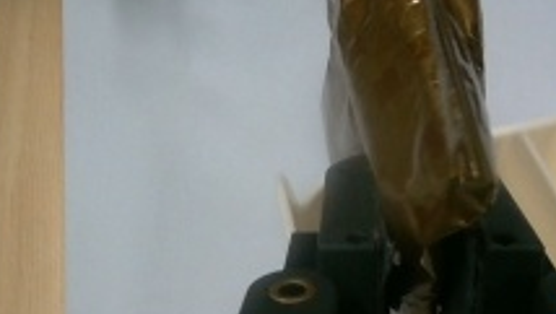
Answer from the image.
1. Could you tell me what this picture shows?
A black gripper is holding a shiny gold-brown packet in clear wrapping above a pale surface with wood-toned areas at the sides.
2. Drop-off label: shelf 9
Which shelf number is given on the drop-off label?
The drop-off label says shelf 9.
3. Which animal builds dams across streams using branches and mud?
Beavers build dams across streams using branches and mud.
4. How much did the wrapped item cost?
Can't tell from the photo.
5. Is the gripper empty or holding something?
Holding something.
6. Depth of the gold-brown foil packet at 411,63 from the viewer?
79 millimetres
